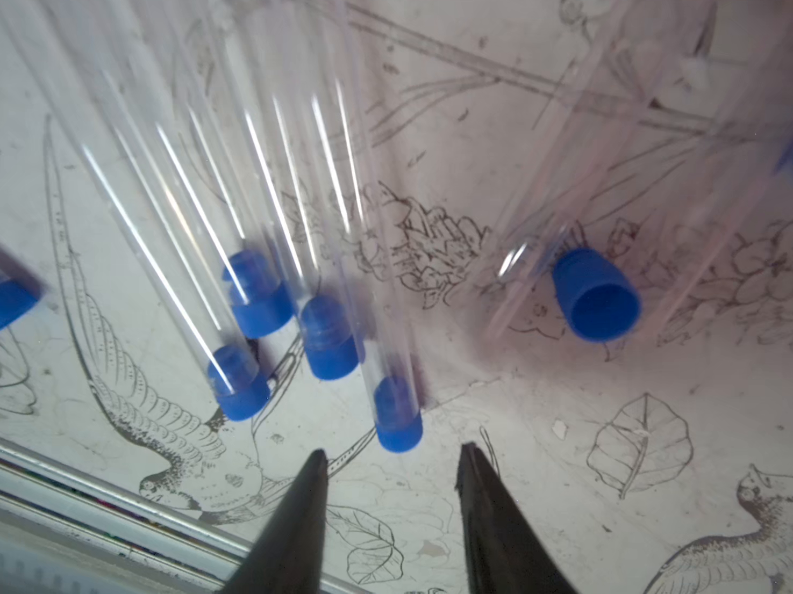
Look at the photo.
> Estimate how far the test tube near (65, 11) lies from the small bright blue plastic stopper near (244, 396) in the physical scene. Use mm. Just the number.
102
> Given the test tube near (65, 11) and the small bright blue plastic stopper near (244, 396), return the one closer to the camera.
test tube
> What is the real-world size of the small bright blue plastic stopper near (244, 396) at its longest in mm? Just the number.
23
